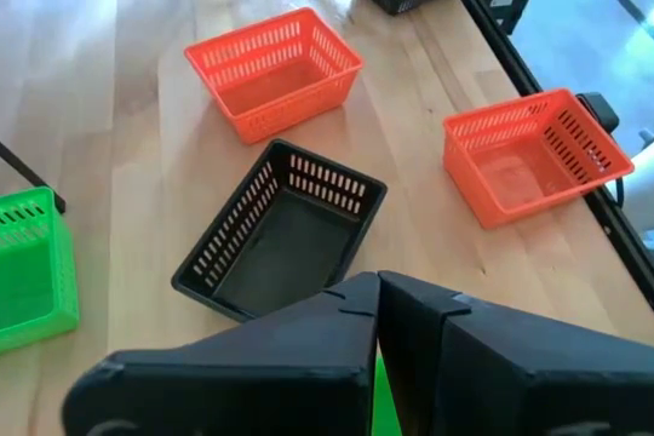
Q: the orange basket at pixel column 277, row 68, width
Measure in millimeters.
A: 156 mm.
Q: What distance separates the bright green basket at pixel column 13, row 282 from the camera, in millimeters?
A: 323 mm.
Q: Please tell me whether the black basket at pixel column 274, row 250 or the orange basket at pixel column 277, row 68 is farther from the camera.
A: The orange basket.
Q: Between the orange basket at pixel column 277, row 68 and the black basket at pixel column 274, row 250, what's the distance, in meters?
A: 0.240 m.
